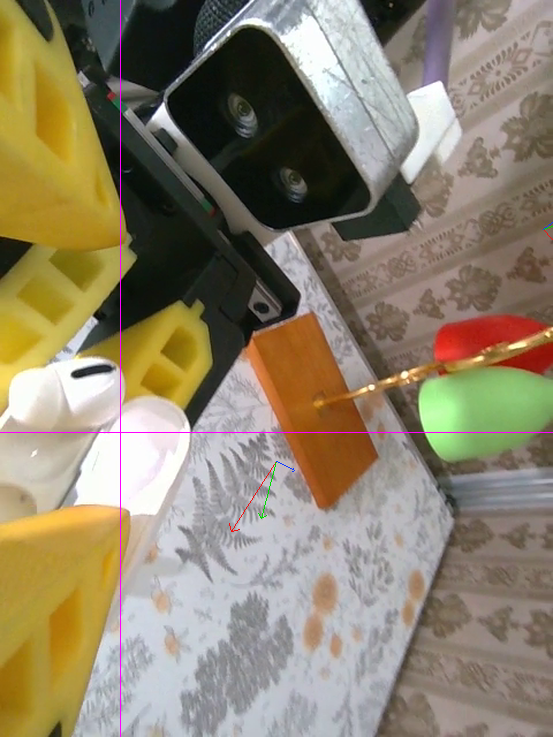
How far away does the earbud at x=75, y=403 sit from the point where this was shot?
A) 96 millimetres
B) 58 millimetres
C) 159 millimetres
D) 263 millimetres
A
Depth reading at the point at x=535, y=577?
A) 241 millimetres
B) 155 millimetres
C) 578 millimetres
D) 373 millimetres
C
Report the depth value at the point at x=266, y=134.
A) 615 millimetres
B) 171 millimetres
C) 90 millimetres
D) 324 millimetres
C
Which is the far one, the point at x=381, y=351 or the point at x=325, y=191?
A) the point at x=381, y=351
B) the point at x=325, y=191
A
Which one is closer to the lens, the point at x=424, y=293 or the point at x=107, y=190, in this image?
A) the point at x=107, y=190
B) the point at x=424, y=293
A
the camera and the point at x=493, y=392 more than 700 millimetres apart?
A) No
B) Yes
A
